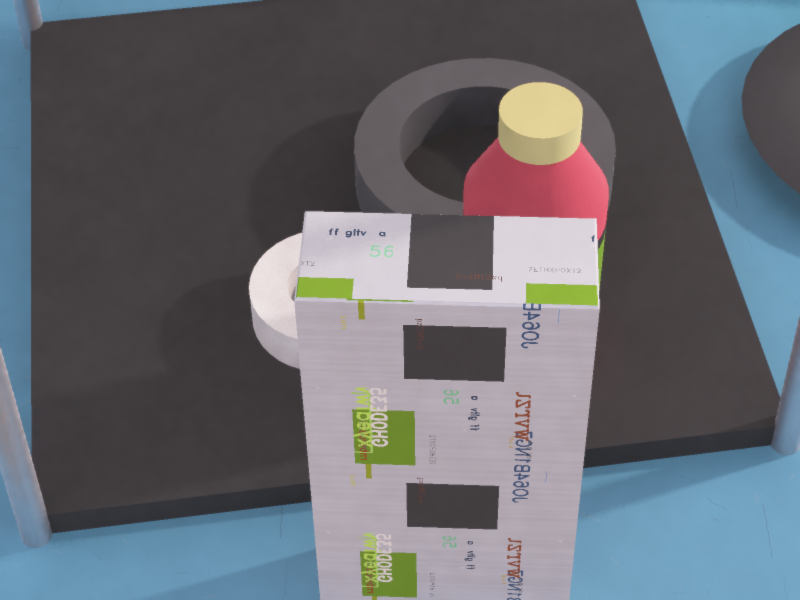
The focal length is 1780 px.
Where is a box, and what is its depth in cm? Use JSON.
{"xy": [446, 401], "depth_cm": 55.9}
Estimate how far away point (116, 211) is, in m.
0.794
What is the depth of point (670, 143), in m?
0.818
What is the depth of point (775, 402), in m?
0.716
